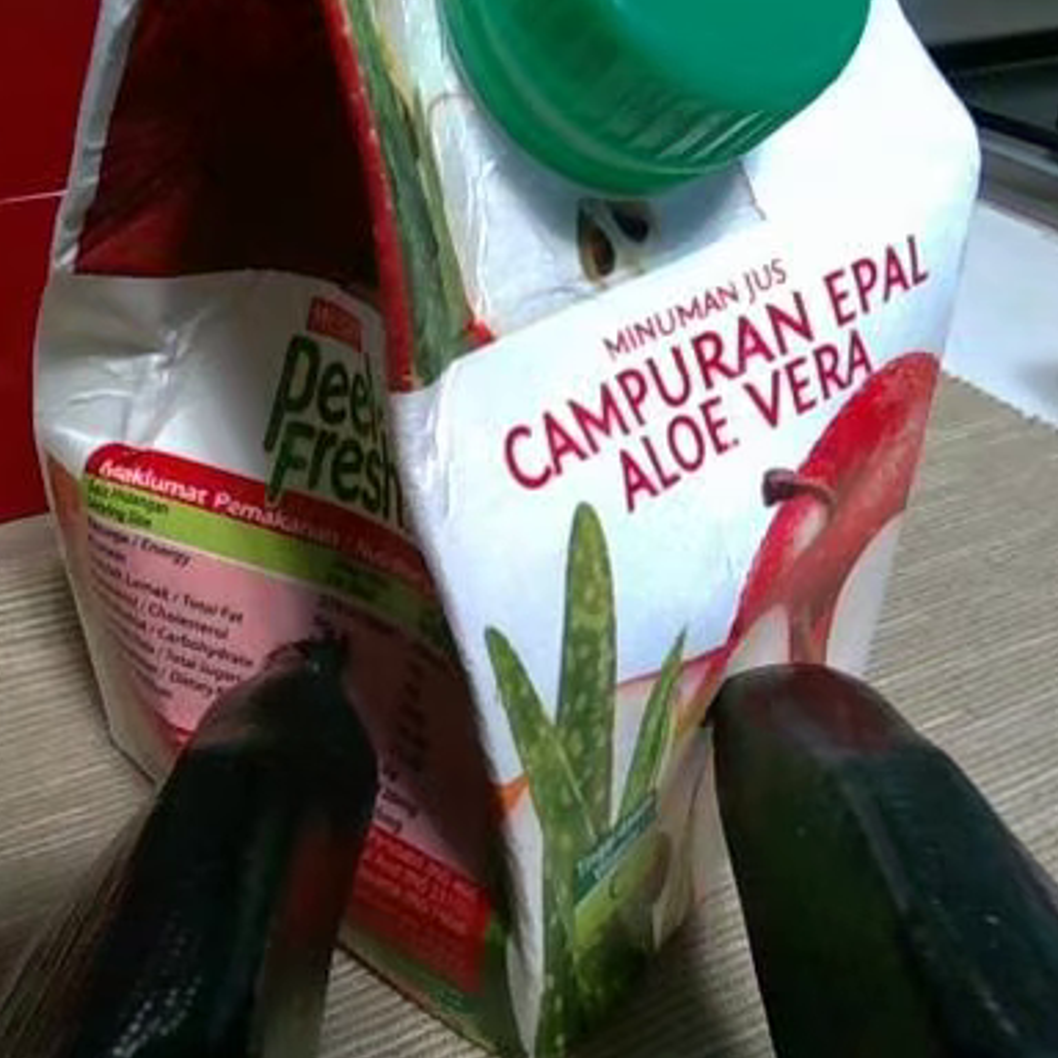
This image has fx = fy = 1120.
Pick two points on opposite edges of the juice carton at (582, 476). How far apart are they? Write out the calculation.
Physical size ≈ 9.4 cm
Endpoints: (35, 374), (894, 535)
Size in pixels = sqrt((894 - 35)^2 + (535 - 374)^2) = 874 px
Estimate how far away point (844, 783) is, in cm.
7.8
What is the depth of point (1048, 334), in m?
0.250
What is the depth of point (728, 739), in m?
0.102
